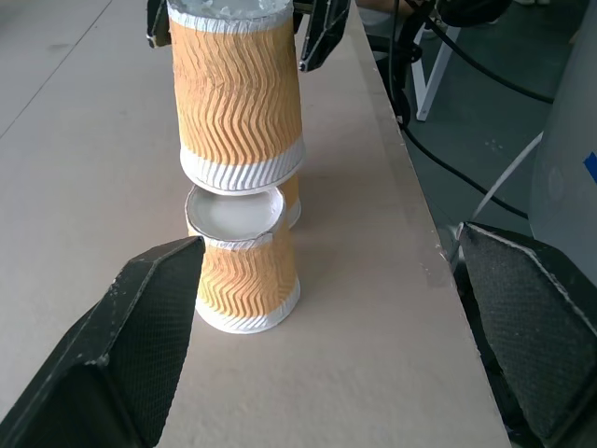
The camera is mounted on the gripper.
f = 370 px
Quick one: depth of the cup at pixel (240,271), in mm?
Maybe 189 mm.
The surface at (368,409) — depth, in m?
It's about 0.201 m away.
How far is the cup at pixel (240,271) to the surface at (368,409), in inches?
I get 4.1 in.
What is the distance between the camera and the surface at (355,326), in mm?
Somewhere near 234 mm.
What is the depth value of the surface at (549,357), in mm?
Its depth is about 66 mm.
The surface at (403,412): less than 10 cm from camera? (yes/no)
no
